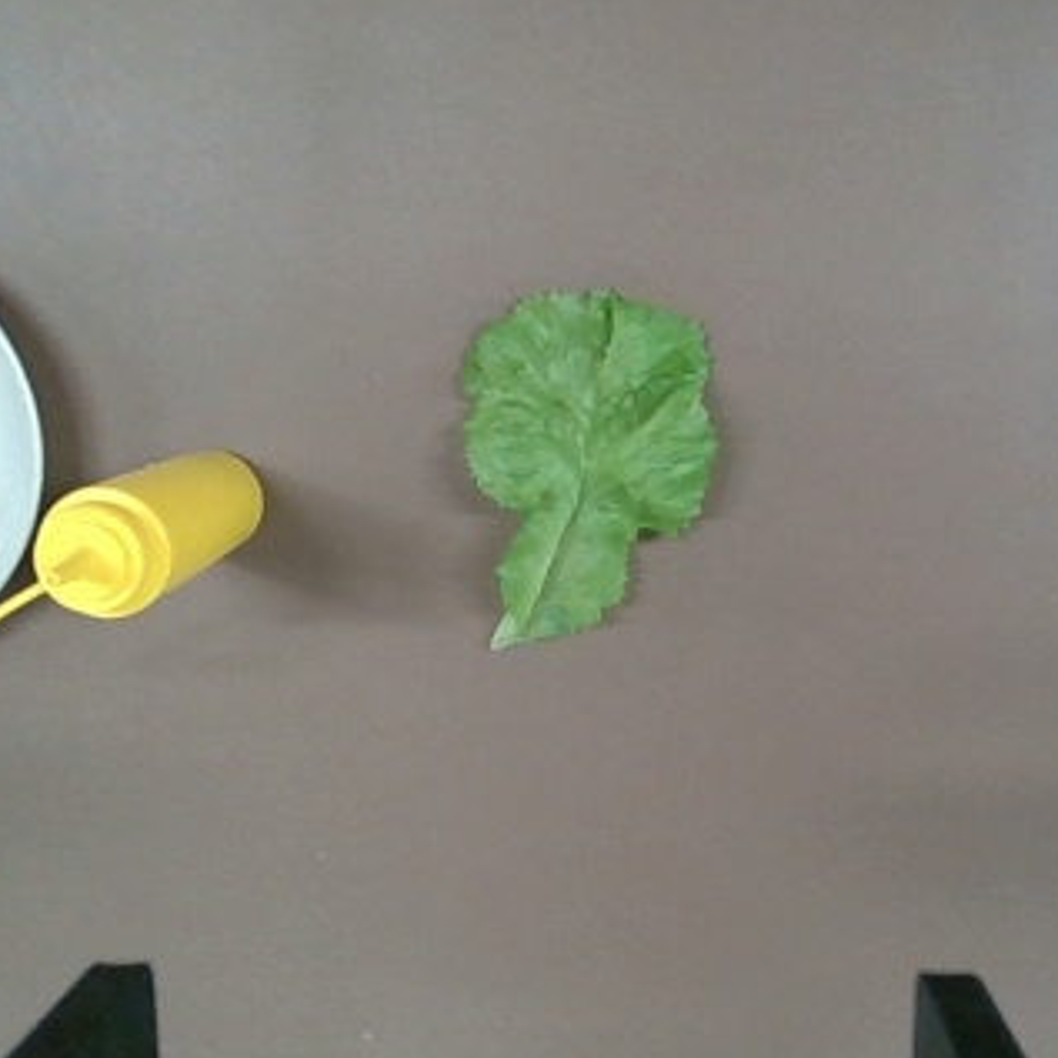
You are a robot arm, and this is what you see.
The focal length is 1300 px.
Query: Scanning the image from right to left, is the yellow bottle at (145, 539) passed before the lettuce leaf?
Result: no
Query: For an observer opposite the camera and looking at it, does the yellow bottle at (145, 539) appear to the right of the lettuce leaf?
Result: yes
